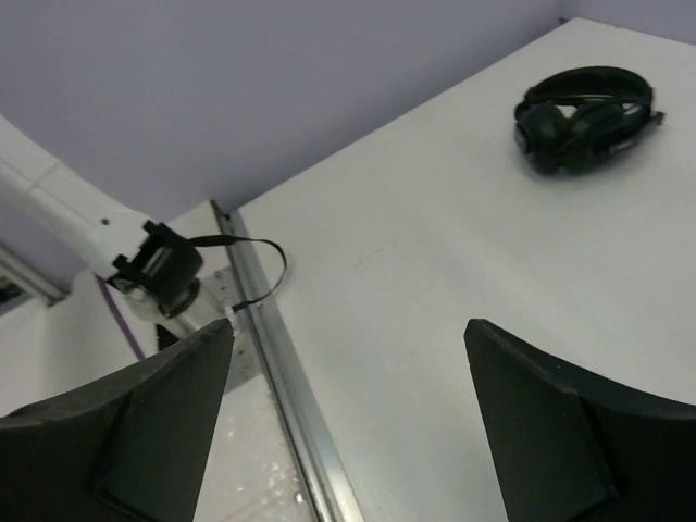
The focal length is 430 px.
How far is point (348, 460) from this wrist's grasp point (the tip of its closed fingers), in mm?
285

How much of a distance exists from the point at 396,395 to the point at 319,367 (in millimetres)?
95

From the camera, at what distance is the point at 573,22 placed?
75.2 cm

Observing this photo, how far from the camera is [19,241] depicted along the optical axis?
650 millimetres

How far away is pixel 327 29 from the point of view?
654mm

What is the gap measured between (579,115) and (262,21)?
0.448 meters

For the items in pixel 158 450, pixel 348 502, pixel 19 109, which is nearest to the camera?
pixel 158 450

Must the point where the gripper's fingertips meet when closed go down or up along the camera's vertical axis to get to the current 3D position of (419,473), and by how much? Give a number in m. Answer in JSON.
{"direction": "down", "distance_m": 0.155}

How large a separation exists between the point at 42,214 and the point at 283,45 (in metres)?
0.426

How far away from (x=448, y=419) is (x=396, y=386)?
0.197 feet

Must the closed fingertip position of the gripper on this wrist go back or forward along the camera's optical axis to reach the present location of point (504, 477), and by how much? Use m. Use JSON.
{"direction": "back", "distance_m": 0.032}

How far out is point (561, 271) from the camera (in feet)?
1.452

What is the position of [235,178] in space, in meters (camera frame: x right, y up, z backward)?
(-0.204, 0.147, -0.738)

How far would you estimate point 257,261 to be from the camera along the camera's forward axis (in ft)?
2.005

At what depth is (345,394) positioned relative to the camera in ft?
1.417

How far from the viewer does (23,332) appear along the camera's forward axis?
67.8cm

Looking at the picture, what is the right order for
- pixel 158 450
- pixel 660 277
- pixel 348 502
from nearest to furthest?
pixel 158 450, pixel 348 502, pixel 660 277

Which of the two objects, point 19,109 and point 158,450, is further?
point 19,109

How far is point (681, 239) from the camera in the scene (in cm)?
42.1

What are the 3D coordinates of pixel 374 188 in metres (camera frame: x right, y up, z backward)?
(0.031, 0.111, -0.631)

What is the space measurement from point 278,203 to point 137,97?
250 mm

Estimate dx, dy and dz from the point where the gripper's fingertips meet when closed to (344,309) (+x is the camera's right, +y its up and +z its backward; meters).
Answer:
(-0.009, -0.030, -0.356)

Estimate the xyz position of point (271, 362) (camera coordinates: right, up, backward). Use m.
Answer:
(-0.093, -0.112, -0.486)

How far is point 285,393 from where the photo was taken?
0.454m

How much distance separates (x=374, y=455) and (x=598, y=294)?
0.263 meters

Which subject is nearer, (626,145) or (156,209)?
(626,145)

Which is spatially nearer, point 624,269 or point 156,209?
point 624,269
